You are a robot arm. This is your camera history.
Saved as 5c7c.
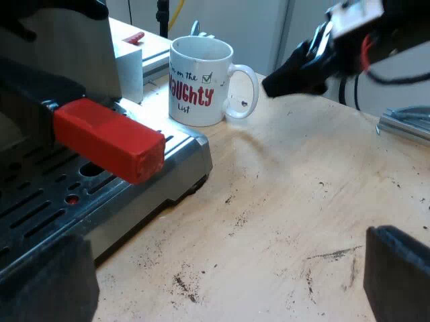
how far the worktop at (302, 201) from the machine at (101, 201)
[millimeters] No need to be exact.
220 mm
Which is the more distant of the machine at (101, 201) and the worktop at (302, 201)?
the worktop
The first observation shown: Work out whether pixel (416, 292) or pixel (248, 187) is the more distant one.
pixel (248, 187)
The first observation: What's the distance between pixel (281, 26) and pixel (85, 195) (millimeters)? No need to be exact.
1123 mm
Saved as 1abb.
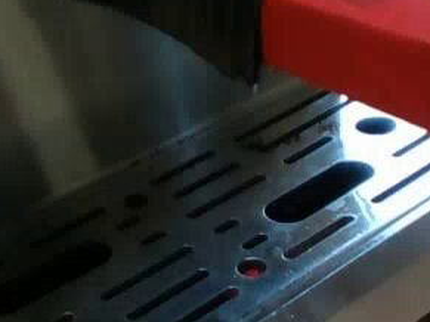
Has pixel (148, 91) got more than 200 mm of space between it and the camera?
yep
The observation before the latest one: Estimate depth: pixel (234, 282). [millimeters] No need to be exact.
349 mm
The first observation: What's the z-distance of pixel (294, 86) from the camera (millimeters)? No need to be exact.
433 mm
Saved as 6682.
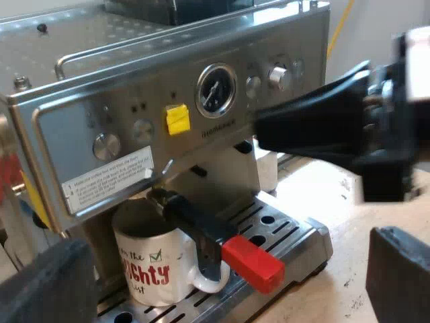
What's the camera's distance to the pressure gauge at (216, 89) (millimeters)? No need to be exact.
330 mm
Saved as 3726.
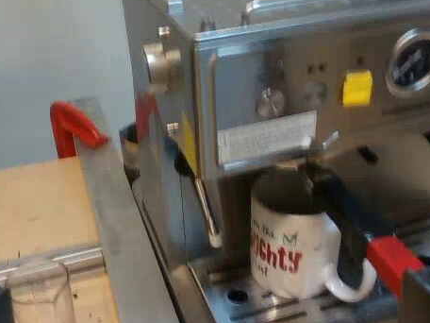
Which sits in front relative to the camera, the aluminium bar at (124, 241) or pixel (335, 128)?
pixel (335, 128)
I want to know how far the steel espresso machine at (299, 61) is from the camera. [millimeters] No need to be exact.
354 mm
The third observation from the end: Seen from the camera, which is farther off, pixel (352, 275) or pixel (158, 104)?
pixel (158, 104)
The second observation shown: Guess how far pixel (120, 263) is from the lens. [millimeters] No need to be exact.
326 mm
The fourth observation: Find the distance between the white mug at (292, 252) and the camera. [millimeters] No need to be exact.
481 mm
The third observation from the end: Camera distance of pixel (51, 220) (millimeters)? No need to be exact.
354 mm
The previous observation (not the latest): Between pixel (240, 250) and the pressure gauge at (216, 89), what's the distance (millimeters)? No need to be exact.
129 mm
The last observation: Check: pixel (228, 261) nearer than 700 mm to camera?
yep
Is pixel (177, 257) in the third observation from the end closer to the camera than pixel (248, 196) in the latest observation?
yep
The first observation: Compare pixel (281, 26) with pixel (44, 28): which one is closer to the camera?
pixel (44, 28)
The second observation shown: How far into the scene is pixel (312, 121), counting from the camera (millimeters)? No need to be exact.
410 mm
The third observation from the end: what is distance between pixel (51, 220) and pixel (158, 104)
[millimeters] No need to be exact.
74 mm
